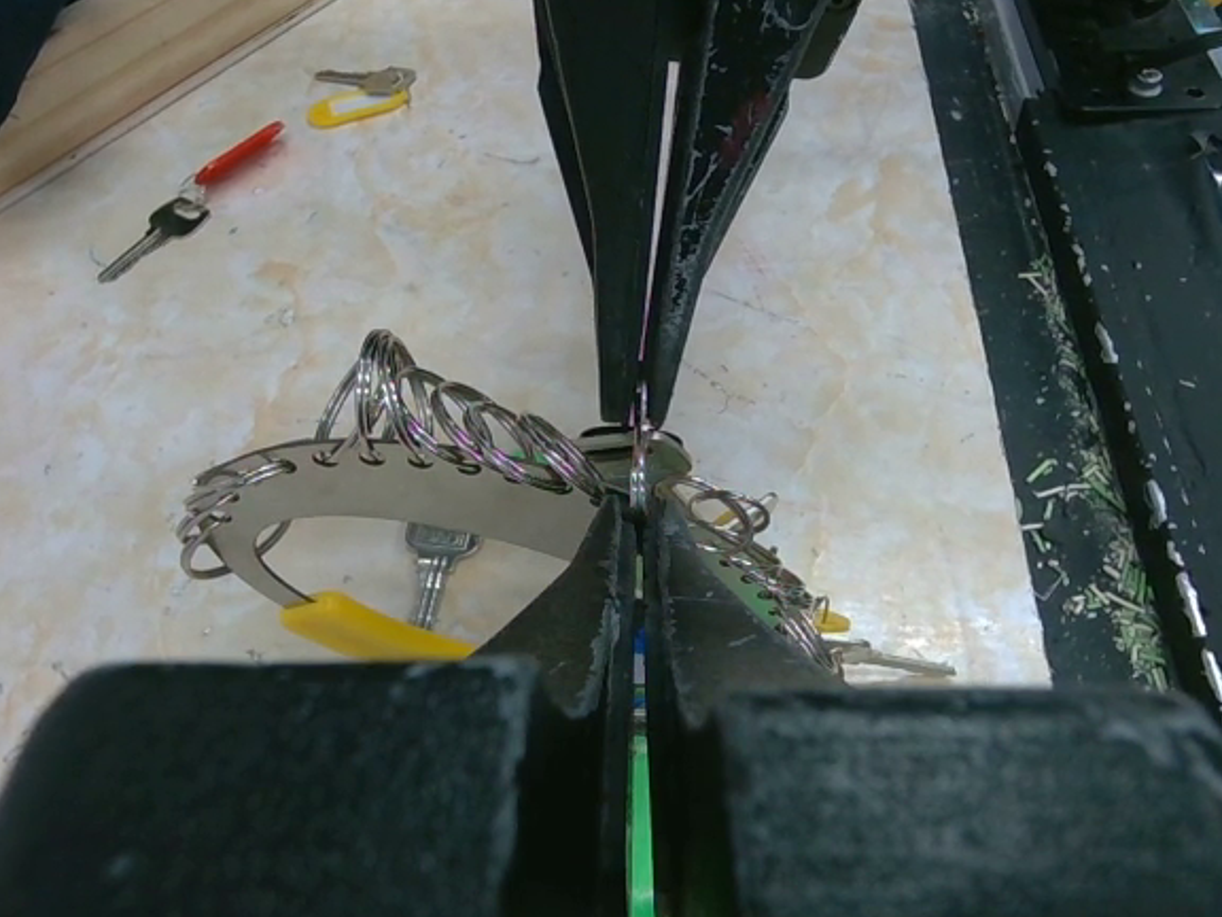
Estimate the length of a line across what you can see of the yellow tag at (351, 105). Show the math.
Physical size ≈ 4.8 cm
Endpoints: (309, 117), (406, 92)
Apparent size = √((406 - 309)² + (117 - 92)²) = 100 px
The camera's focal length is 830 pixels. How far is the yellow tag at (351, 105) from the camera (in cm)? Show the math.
Distance from the camera = focal length · physical size / apparent size = 830 · 4.8 / 100 = 39.8 cm
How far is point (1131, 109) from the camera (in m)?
0.353
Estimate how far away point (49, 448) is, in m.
0.295
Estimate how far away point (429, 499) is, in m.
0.151
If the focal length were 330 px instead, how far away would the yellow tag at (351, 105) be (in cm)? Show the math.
Distance from the camera = focal length · physical size / apparent size = 330 · 4.8 / 100 = 15.8 cm
